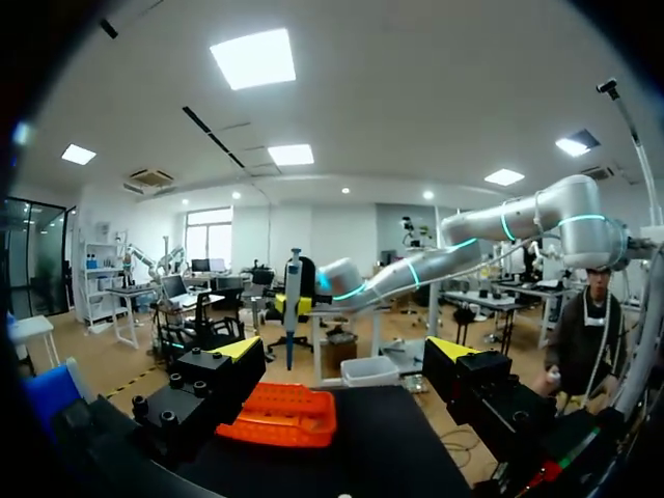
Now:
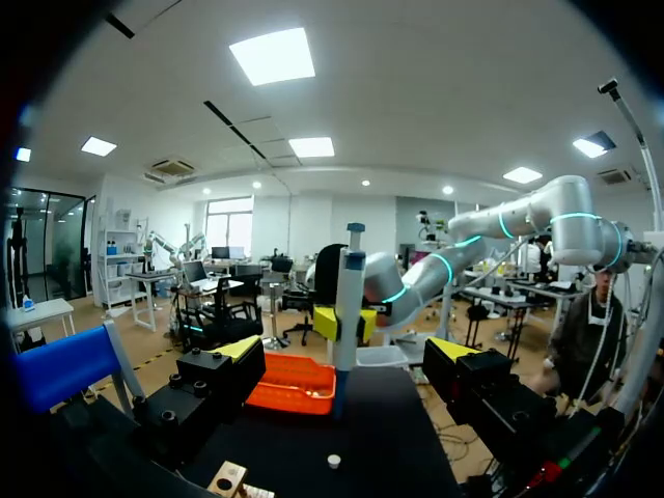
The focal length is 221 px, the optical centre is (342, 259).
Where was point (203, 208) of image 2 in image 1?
[182, 219]
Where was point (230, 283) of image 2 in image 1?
[211, 298]
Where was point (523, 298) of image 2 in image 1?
[512, 299]
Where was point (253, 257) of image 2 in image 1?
[233, 269]
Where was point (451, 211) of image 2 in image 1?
[432, 216]
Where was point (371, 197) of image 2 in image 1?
[351, 205]
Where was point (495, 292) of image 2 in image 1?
[483, 295]
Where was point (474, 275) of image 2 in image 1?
[459, 279]
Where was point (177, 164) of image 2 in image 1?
[156, 174]
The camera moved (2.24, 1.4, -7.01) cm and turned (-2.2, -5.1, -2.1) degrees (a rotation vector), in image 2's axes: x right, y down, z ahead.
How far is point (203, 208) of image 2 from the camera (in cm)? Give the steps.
In image 1: (182, 219)
Lens distortion: too large to triangulate
Depth ~ 538.8 cm
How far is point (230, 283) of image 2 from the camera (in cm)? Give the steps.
In image 1: (211, 298)
Lens distortion: too large to triangulate
Depth ~ 220.5 cm
